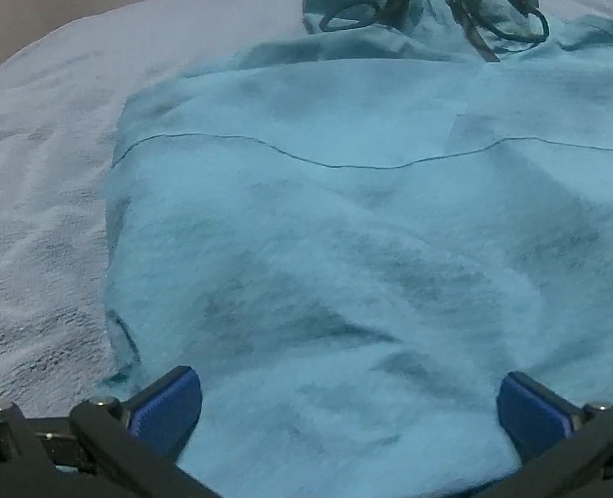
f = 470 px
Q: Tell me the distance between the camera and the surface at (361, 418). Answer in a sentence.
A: The surface at (361, 418) sits about 0.146 m away.
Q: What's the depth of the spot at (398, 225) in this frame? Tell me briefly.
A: About 0.224 m from the camera.
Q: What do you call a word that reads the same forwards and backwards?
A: It's called a palindrome.
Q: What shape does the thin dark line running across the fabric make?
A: It makes a gently wavy curve.
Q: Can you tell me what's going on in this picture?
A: A wrinkled teal cloth item lies on a pale greyish textured covering, with a robot gripper's fingers at the bottom edge and some dark looped objects at the top.
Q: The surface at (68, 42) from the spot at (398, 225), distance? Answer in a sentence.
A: I get 0.781 m.
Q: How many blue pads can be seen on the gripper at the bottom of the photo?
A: Two blue pads can be seen there.
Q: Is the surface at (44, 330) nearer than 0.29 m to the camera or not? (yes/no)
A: Yes
